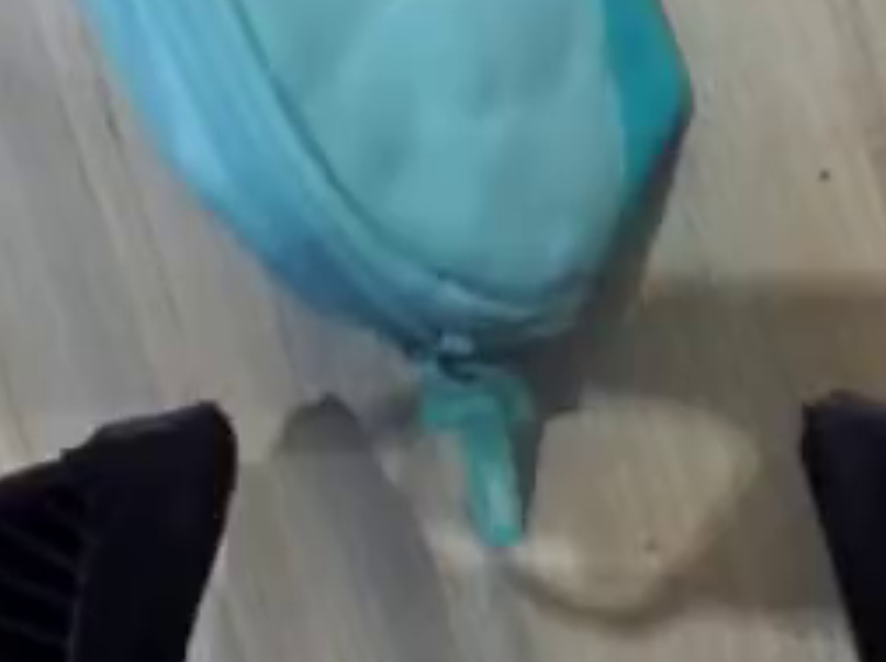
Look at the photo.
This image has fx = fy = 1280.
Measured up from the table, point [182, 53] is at 9.2 cm.
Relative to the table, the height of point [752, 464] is 0.0 cm.
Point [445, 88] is 6.4 cm above the table.
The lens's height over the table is 23.2 cm.
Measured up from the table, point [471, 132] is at 6.1 cm.
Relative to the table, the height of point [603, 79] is 3.3 cm.
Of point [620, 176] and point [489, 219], point [489, 219] is higher.
